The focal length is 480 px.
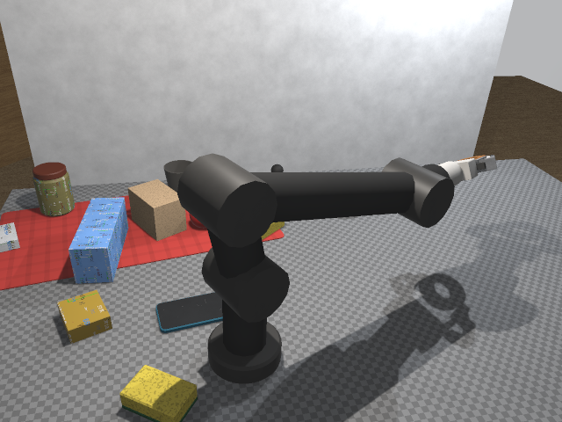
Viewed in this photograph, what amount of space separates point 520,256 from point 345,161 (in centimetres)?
75.0

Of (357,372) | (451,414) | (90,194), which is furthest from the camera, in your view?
(90,194)

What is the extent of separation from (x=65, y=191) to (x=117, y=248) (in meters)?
0.240

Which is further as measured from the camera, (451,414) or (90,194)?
(90,194)

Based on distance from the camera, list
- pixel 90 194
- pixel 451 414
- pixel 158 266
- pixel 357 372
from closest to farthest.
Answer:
pixel 451 414
pixel 357 372
pixel 158 266
pixel 90 194

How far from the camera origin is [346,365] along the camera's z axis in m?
0.745

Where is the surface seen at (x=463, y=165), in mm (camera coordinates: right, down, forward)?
(332, -82, 872)

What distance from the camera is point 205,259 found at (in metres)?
0.673

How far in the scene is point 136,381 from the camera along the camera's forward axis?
0.666 metres

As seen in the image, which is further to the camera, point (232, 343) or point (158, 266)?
point (158, 266)

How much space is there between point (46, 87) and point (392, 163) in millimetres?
1035

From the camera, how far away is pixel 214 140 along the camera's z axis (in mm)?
1521

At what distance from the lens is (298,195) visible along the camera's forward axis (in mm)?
614

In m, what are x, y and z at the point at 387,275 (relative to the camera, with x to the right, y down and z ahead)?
(0.211, 0.128, 0.948)

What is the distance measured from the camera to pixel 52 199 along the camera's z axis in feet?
3.472

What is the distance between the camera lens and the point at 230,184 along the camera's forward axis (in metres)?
0.542

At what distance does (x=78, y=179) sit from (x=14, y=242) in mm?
555

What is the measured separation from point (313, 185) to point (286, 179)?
4.1 cm

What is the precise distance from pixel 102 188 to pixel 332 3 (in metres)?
0.832

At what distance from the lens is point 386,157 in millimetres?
1694

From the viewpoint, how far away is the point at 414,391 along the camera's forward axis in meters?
0.707

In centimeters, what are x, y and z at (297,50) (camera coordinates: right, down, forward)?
(4.9, -48.1, 143.8)
